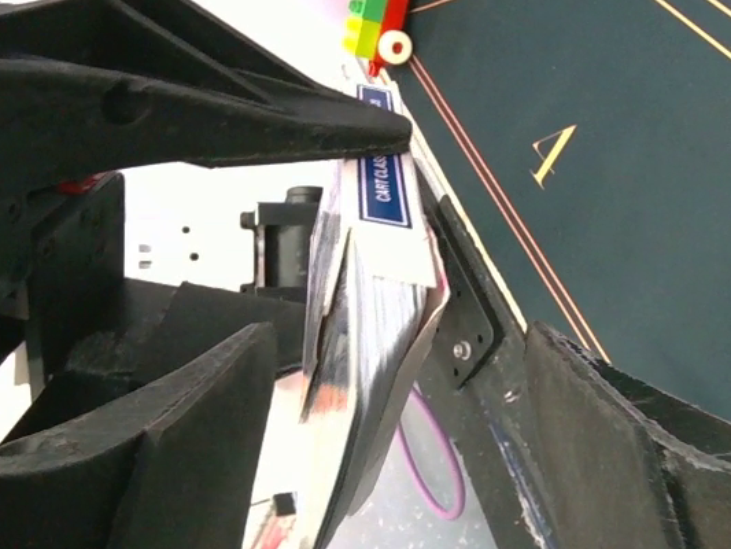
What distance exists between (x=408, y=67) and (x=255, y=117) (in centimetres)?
43.2

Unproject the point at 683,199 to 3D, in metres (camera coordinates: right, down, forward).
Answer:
(0.151, -0.035, 0.272)

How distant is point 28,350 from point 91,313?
23mm

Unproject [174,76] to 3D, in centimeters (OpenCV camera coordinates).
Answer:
(-4.4, -4.6, 13.8)

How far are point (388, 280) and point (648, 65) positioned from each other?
251 millimetres

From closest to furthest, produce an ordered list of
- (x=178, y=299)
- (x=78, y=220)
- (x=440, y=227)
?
(x=78, y=220) → (x=178, y=299) → (x=440, y=227)

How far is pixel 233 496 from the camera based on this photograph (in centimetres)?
11.6

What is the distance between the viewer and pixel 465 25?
444 mm

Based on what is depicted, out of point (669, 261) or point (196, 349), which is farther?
point (669, 261)

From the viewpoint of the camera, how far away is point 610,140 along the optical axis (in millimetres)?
312

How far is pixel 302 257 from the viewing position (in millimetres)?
387

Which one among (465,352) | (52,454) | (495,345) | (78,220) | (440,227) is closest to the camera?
(52,454)

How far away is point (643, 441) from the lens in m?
0.075

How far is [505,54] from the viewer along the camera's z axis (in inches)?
15.68

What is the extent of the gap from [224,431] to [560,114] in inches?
12.03

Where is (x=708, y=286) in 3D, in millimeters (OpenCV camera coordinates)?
(156, 5, 260)

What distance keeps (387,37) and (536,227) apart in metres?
0.240

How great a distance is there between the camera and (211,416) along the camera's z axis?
3.99 inches

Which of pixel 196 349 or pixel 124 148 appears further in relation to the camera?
pixel 196 349

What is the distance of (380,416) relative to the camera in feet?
0.343

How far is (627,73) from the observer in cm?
30.3

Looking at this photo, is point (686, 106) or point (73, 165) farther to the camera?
point (686, 106)

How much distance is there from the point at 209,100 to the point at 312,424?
2.87 inches
